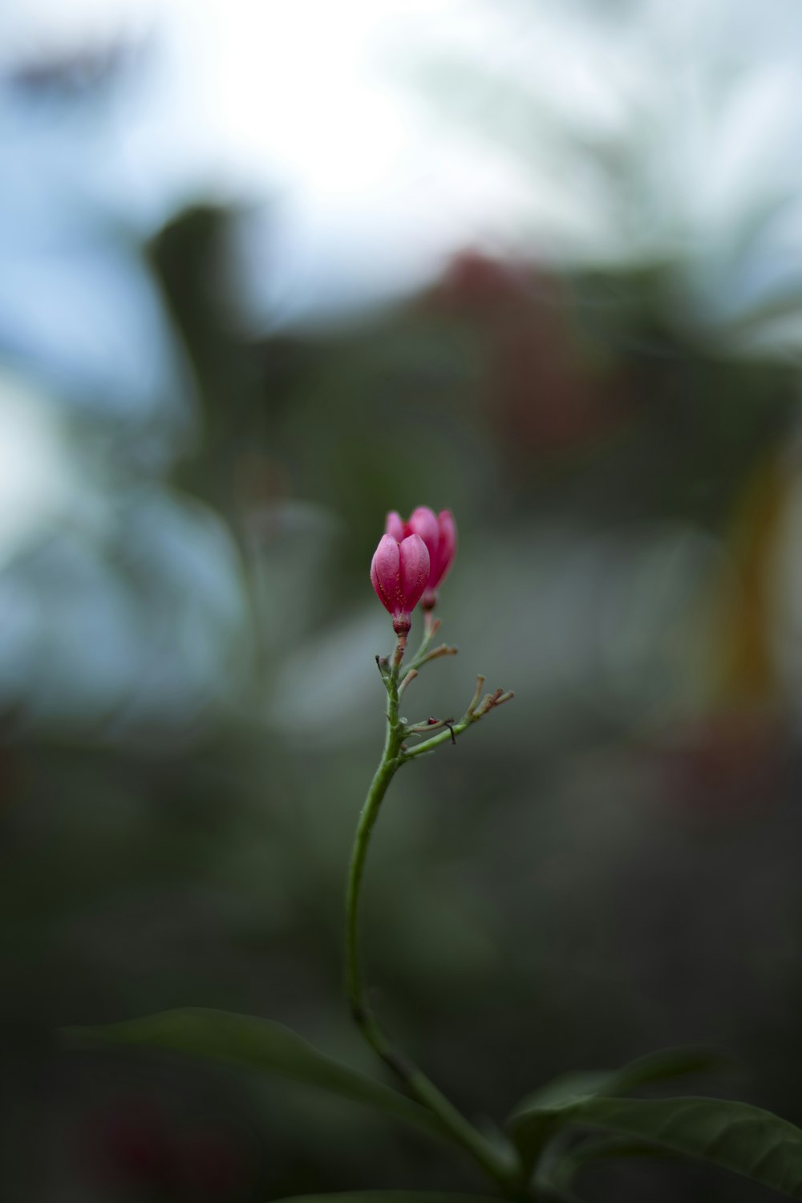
Estimate which is larger: the green stem at (x=355, y=974) or the flower petal at (x=412, y=569).
The green stem, at its longest.
Can you estimate how wide the green stem at (x=355, y=974) actually is in millimeters?
I'd say 3 mm.
Measure longest side of the pink flower bud at (x=433, y=541). I need it in millimeters.
Around 19 mm long.
gripper aperture needed for the pink flower bud at (x=433, y=541) in millimeters?
Just about 11 mm.
Distance from the pink flower bud at (x=433, y=541) to the blurred leaf shape at (x=257, y=1054) in millimeters?
Estimated: 102 mm.
Can you estimate how wide the flower petal at (x=412, y=569) actually is in millimeters?
About 5 mm.
From where this photo was taken, how far away is the green stem at (x=355, y=974) in millimeters?
Roughly 236 mm from the viewpoint.
